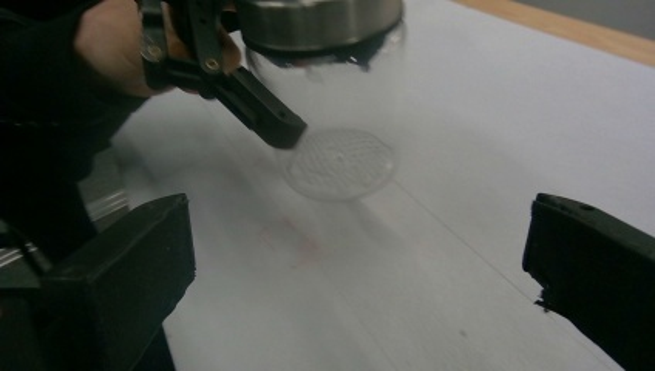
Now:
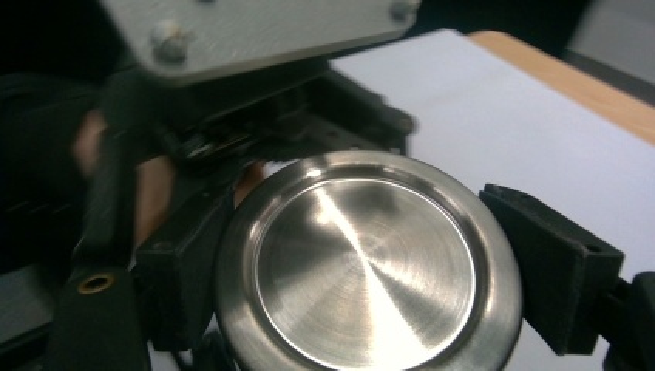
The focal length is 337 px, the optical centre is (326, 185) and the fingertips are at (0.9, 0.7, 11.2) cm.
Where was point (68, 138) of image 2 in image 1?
[70, 37]
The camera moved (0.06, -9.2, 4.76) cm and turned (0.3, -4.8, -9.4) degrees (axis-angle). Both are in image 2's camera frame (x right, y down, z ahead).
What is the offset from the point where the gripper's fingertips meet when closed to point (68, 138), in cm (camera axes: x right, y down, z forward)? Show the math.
In image 1: (70, 37)
Lens distortion: small
Corrected for the turn = (70, 37) rotated by (-0.3, 4.8, 9.4) degrees = (138, 12)
Disparity in y = 12 − 138 = -126 px
Pixels from centre = 12 − 185 = -173 px
Depth = (focal length × move down − pixels from centre × move ahead) ÷ disparity = (337 × (-9.2) − (-173) × 4.76) ÷ (-126) = (-3100.4 − (-823.48)) ÷ (-126) = -2276.92 ÷ (-126) = 18.1 cm
Right of the camera = (x − centre x) × depth ÷ focal length = (68 − 326) × 18.1 ÷ 337 = -13.9 cm
Down from the camera = (y − centre y) × depth ÷ focal length = (138 − 185) × 18.1 ÷ 337 = -2.5 cm
From the fingertips = (right, down, depth) − fingertips = (-13.9, -2.5, 18.1) − (0.9, 0.7, 11.2) = (-14.8, -3.2, 6.9) cm
If I closed now, would that point be between the fingertips? no
